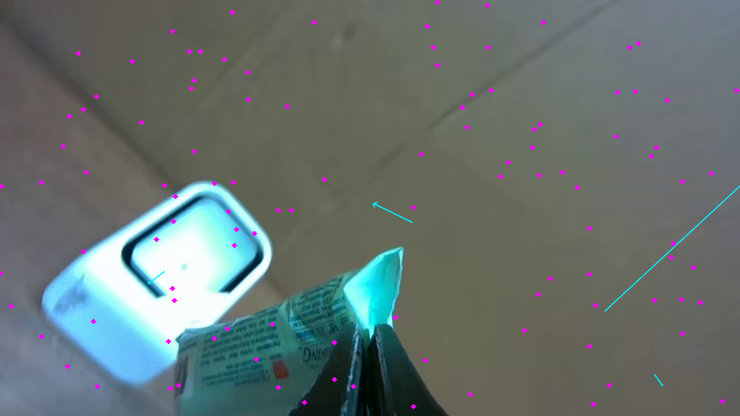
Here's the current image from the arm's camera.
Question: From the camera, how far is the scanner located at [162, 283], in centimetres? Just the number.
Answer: 25.3

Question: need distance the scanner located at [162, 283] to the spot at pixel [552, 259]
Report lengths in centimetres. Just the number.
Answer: 32.7

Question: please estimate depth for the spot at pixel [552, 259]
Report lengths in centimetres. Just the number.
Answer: 34.9

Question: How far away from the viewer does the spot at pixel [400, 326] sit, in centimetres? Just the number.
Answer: 42.8

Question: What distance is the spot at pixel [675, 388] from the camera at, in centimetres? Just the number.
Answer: 38.7

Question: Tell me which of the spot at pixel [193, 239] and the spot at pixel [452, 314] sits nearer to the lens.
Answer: spot at pixel [193, 239]

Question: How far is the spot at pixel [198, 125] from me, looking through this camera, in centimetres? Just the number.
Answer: 35.7

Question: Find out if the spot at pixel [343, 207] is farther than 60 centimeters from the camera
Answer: No

